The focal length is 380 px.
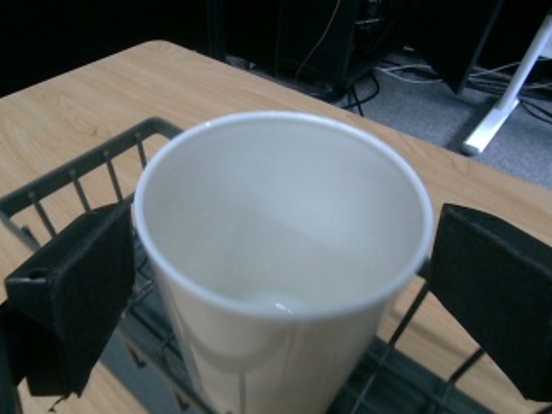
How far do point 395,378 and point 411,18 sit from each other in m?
1.954

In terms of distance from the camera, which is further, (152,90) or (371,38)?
(371,38)

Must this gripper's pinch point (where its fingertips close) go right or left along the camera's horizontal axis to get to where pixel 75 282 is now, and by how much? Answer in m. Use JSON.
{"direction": "left", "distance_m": 0.035}

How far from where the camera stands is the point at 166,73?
0.455m

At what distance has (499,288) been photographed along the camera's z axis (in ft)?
0.255

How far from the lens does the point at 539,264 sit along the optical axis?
0.230 feet

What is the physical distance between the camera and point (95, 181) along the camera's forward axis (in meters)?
0.309

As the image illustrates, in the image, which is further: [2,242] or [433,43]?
[433,43]

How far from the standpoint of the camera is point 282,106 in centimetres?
41.6

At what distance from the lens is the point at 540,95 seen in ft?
5.701

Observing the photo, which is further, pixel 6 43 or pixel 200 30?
pixel 200 30

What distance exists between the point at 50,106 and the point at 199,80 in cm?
16.9

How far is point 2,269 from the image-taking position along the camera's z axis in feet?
0.794

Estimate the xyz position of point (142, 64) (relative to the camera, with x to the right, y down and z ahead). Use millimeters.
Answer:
(-172, -183, 468)

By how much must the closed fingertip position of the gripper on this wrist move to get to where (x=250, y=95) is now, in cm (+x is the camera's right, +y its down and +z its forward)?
(-2.8, -13.4, 31.5)

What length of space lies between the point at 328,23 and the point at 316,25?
0.041 m

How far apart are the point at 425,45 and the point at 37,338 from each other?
191.3 centimetres

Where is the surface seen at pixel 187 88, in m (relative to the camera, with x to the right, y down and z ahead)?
(-0.104, -0.138, 0.431)

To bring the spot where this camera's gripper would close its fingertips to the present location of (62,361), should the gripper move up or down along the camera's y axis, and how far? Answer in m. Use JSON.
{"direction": "down", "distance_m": 0.021}

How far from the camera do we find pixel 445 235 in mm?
92

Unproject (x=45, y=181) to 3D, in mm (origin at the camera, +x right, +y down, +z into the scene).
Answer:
(-104, -11, 160)

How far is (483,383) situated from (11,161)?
394mm

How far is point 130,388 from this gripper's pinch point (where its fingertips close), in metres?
0.140

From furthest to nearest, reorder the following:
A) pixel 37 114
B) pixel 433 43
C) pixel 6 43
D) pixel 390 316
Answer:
pixel 433 43 → pixel 6 43 → pixel 37 114 → pixel 390 316

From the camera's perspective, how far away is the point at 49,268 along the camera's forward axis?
61mm

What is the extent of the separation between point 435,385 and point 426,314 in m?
0.071

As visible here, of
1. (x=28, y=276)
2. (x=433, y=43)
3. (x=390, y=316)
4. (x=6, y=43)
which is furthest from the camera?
(x=433, y=43)
